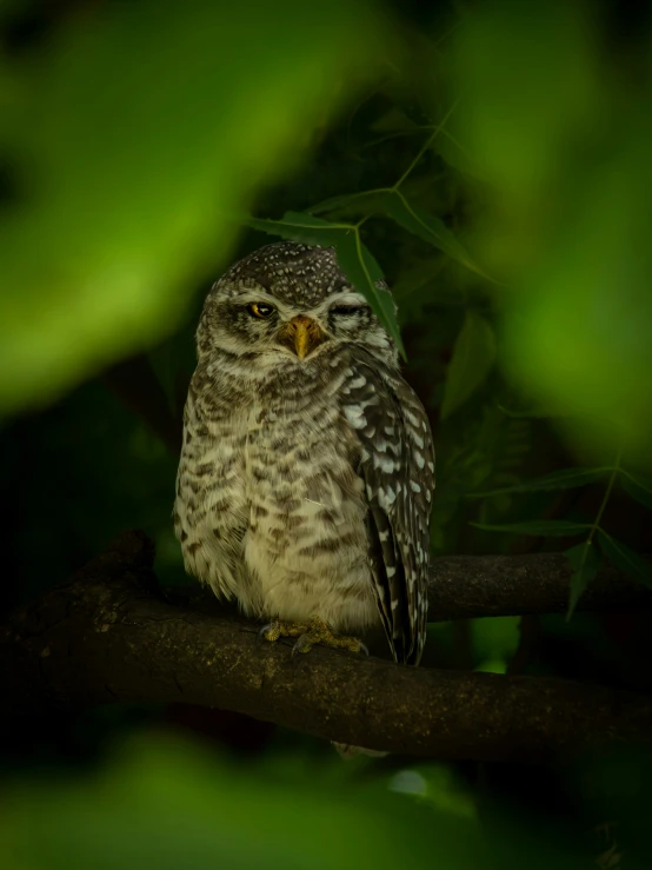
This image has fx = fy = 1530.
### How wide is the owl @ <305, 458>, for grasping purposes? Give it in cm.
10.4 centimeters

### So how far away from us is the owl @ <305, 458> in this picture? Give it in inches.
24.0 inches

